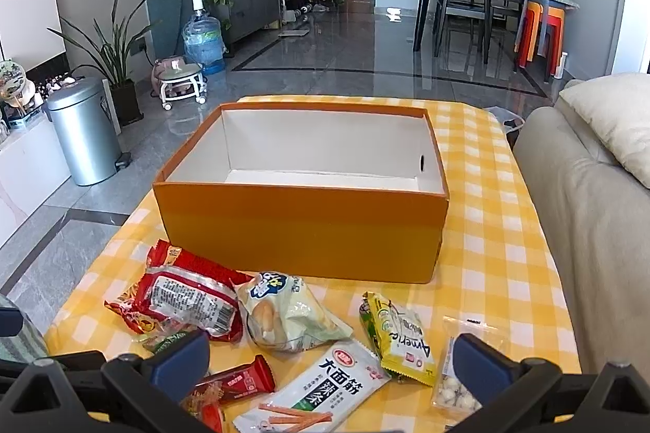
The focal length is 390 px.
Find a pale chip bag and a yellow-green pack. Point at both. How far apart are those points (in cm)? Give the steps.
Pale chip bag: at (287, 312), depth: about 33.0 cm
Yellow-green pack: at (399, 343), depth: about 31.4 cm
Gap across the image: about 9.7 cm
Depth gap = 33.0 - 31.4 = 1.6 cm
Distance = sqrt(gap across the image^2 + depth gap^2) = sqrt(9.7^2 + 1.6^2) = 9.8 cm
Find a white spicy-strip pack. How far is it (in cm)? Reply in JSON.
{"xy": [323, 393], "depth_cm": 31.6}
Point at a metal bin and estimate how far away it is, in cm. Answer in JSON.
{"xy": [84, 132], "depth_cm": 123.9}
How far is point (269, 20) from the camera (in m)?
3.257
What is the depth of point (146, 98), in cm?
208.7
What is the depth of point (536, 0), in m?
2.059
